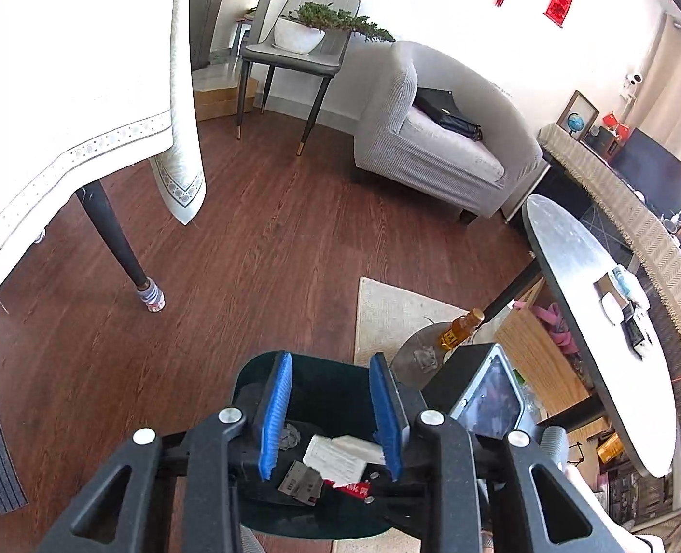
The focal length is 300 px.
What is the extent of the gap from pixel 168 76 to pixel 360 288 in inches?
28.11

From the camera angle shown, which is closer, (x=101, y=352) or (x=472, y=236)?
(x=101, y=352)

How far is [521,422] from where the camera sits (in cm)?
14.4

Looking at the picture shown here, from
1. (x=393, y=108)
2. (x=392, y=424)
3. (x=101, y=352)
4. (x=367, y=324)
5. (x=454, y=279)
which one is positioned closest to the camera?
(x=392, y=424)

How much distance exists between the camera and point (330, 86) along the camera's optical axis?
137.3 cm

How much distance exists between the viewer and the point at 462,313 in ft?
3.05

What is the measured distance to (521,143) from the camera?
3.184 feet

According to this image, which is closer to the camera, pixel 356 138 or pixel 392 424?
pixel 392 424

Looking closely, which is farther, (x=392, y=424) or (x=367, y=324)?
(x=367, y=324)

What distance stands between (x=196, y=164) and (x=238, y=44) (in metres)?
3.13

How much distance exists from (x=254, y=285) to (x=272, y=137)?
2.936 feet

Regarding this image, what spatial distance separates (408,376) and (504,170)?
976mm

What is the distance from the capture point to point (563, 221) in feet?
1.21

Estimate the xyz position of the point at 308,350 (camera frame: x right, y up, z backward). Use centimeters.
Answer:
(-7.5, -17.1, -67.5)

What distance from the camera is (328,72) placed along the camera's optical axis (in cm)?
96.1

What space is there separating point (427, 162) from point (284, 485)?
43.24 inches

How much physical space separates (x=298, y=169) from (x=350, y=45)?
0.78 metres

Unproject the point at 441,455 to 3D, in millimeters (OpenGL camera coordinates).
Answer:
(26, -44, -61)

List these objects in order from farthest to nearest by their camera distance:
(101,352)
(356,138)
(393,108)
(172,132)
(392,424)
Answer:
(356,138) > (393,108) > (101,352) > (172,132) > (392,424)

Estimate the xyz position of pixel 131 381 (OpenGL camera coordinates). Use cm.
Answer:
(-43.3, -21.7, -47.5)

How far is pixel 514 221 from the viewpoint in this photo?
157.8 cm

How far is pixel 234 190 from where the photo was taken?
0.95 m

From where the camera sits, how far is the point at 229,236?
2.673 ft
